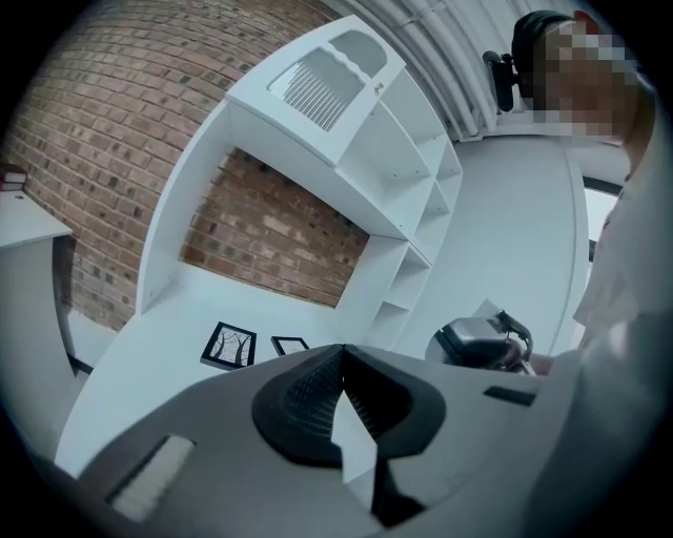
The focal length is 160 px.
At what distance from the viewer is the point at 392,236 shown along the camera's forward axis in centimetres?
64.1

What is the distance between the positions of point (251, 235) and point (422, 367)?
641 mm

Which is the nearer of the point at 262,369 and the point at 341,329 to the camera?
the point at 262,369

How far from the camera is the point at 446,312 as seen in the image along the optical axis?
2.236 feet

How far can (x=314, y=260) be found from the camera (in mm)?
728

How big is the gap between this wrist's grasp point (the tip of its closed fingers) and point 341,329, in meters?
0.62

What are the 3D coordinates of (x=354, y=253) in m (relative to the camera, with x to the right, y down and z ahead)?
(0.085, -0.079, 0.842)

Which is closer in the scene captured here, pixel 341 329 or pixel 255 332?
pixel 255 332

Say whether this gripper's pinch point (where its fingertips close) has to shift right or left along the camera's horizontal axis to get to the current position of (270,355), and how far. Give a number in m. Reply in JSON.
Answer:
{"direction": "left", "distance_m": 0.183}

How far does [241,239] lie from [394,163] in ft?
2.35

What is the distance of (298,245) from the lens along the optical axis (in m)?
0.67

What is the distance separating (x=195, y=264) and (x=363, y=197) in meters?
0.63

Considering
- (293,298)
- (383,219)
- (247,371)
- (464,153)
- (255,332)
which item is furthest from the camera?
(464,153)

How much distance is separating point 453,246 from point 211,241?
3.653ft

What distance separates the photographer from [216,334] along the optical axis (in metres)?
0.31

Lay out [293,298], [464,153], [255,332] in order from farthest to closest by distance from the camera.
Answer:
[464,153]
[293,298]
[255,332]

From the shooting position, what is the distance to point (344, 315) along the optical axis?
70.8 centimetres

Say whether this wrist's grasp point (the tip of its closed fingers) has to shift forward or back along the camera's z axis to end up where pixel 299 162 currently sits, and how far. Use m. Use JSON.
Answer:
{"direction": "forward", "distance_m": 0.263}

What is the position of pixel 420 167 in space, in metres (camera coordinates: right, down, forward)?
(0.341, -0.426, 0.562)

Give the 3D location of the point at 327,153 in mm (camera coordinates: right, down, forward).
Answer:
(-26, -260, 314)

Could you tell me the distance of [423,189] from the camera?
1.935 ft

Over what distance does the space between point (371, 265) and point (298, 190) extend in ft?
1.46

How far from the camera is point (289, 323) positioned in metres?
0.58

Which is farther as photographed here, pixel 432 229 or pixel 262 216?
pixel 432 229

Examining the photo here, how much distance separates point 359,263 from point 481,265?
621mm

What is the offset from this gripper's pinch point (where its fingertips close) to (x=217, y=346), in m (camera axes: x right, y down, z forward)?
(-0.277, 0.119, 0.170)

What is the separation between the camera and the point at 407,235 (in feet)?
1.85
